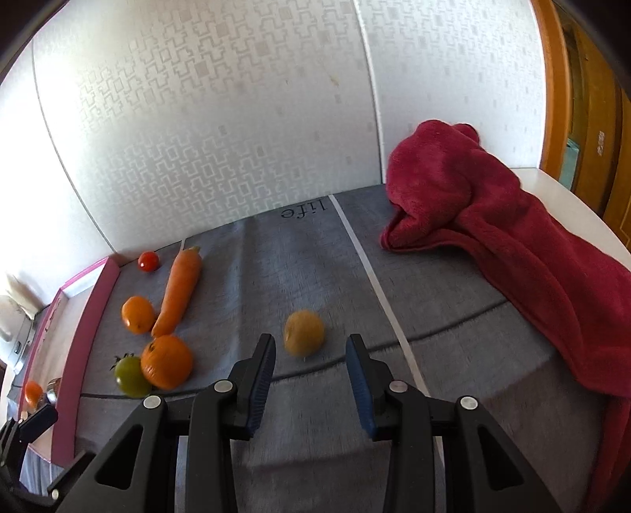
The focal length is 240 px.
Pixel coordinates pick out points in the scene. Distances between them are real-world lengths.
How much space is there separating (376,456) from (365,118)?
0.293 meters

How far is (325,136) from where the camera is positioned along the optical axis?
23.1 centimetres

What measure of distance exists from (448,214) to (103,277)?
1.325 feet

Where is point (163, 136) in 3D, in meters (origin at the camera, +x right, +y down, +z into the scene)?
(-0.157, -0.149, 0.193)

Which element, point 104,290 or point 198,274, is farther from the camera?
point 104,290

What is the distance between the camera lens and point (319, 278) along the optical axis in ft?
0.619

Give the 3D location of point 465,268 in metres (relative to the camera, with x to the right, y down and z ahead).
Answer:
(0.121, -0.005, 0.162)

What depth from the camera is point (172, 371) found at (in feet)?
0.436

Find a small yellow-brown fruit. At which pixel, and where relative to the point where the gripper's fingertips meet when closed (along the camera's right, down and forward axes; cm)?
(304, 332), offset (-0.4, -0.4, 0.7)

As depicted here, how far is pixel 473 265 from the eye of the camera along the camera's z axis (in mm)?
163

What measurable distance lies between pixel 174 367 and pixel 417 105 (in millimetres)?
343

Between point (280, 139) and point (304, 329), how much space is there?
0.199 m

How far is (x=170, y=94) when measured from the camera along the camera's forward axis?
6.47 inches

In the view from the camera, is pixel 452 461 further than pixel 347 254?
No

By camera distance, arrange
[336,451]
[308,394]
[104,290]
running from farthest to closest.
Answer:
[104,290] > [308,394] > [336,451]

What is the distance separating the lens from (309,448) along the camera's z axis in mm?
104

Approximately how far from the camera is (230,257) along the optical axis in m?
0.231

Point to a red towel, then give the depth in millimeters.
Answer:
[512,236], 144 millimeters

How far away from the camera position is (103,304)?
0.232 meters
